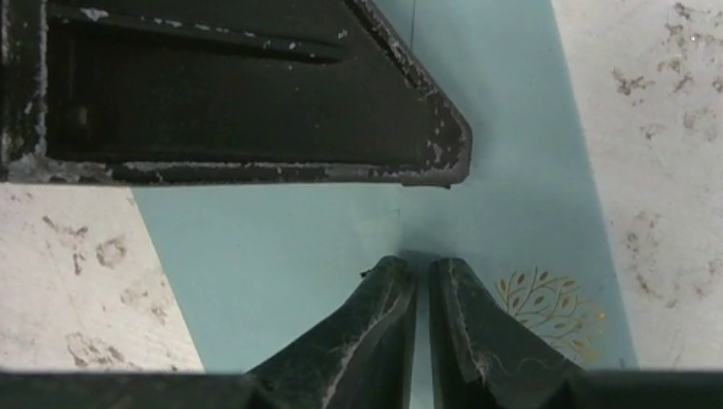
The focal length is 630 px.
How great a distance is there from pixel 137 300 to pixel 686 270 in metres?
0.140

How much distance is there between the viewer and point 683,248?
0.137m

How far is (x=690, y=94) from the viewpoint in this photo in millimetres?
128

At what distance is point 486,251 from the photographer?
0.148 metres

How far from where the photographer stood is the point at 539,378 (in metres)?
0.074

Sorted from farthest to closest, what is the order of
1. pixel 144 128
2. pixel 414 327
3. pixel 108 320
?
pixel 108 320 → pixel 414 327 → pixel 144 128

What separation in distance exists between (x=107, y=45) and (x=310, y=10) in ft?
0.111

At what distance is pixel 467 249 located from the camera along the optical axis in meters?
0.149

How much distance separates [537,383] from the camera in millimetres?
72

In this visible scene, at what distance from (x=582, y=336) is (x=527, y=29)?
7.4cm

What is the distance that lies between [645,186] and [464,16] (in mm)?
56

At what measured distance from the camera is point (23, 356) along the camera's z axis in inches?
7.44

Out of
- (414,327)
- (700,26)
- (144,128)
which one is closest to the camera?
(144,128)

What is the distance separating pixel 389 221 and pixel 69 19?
0.274 feet

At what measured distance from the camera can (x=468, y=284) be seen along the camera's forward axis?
117 millimetres

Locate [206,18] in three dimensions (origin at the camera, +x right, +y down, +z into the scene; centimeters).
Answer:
(-2.5, -3.0, 10.4)

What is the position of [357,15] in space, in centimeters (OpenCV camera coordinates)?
(0.0, -3.5, 11.6)

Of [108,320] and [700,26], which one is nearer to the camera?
[700,26]

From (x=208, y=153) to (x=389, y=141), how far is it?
34 mm

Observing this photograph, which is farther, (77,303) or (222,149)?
(77,303)

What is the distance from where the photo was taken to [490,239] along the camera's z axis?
14.7 cm

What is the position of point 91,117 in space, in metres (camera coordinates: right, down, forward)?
(-0.040, -0.013, 0.099)

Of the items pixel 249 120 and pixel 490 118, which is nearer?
pixel 249 120
